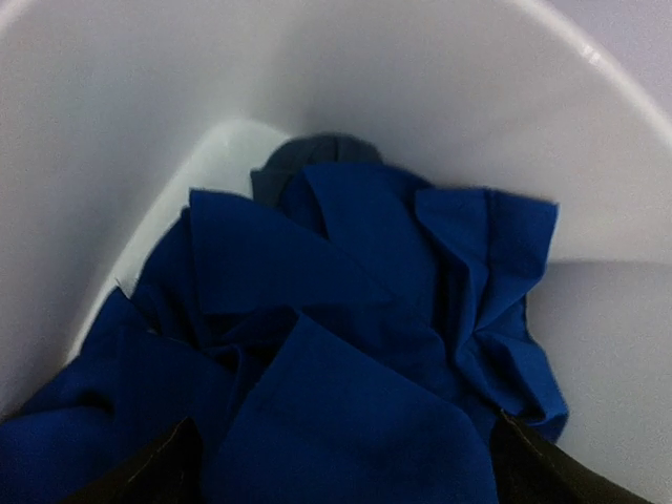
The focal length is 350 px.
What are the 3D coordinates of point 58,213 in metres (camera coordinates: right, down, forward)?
(-0.133, -0.021, 0.128)

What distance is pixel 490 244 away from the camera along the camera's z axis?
163 millimetres

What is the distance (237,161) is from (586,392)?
0.232 m

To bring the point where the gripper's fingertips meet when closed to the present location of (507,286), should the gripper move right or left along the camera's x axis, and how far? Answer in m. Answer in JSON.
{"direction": "right", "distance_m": 0.076}

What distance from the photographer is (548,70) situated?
9.4cm

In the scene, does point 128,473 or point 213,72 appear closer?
point 128,473

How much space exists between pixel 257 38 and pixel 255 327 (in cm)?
13.7

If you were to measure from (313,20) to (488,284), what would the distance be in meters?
0.142

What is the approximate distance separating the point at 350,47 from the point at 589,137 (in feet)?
0.338

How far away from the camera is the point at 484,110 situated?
0.413 ft

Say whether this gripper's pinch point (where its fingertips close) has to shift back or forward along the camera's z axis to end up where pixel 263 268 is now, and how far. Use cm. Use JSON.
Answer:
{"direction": "forward", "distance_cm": 5.8}

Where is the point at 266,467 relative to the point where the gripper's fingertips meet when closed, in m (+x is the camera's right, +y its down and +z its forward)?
(-0.022, 0.005, -0.008)

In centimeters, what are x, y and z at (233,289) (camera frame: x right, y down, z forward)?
(-4.7, 1.3, 14.9)

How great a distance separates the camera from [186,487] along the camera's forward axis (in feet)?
0.262

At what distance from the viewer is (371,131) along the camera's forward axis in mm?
176

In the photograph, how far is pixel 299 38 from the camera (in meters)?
0.140

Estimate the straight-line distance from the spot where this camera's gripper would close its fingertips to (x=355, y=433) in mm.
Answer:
5

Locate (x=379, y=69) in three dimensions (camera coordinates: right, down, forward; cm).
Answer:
(1.6, -8.1, 13.6)

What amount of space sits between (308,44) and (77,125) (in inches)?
4.30

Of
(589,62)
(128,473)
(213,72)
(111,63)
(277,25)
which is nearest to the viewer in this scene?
(128,473)

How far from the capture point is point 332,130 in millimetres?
191

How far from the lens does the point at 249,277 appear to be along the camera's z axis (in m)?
0.150

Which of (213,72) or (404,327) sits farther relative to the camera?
(213,72)

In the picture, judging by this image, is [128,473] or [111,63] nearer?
[128,473]

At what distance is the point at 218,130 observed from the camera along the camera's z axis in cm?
21.0

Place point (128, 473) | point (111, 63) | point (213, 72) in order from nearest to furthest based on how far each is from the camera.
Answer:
point (128, 473), point (111, 63), point (213, 72)

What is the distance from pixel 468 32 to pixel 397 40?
0.098 feet
